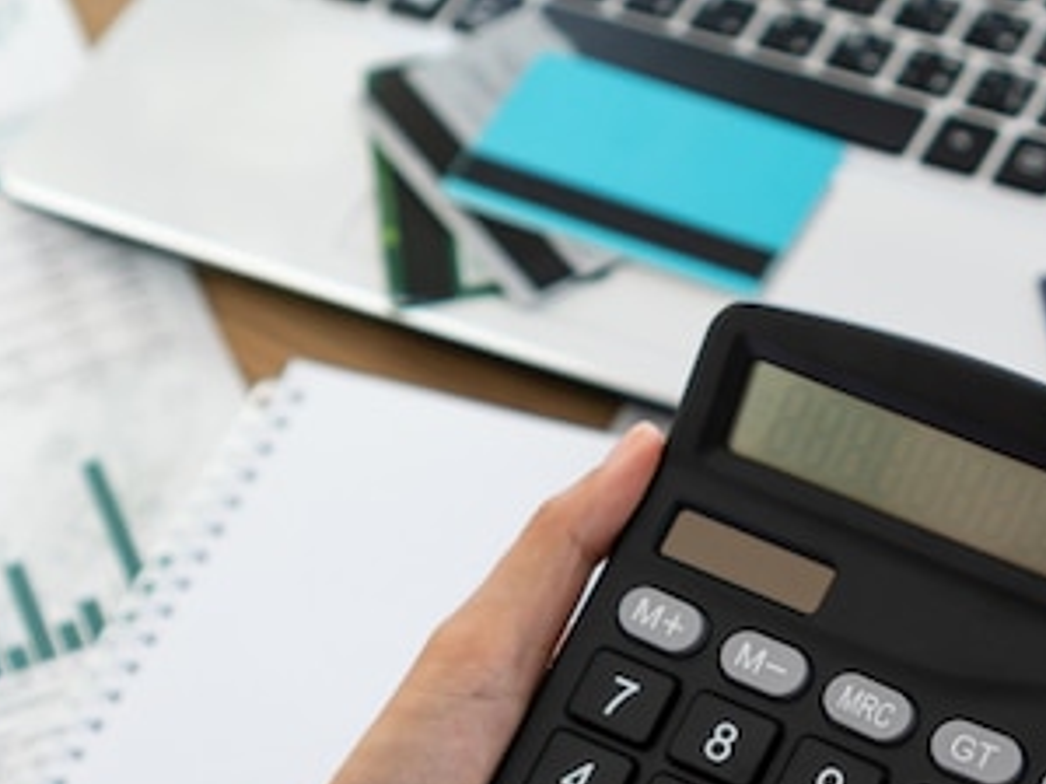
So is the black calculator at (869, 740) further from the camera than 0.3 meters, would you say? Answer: Yes
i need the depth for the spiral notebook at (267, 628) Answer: Approx. 0.753 meters
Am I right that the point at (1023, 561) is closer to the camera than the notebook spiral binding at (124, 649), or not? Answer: Yes
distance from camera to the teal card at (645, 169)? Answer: Approx. 0.795 meters
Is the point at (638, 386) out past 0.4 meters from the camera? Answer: Yes
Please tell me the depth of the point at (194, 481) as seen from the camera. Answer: Approx. 0.790 meters
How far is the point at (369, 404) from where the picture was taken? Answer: Approx. 0.783 meters
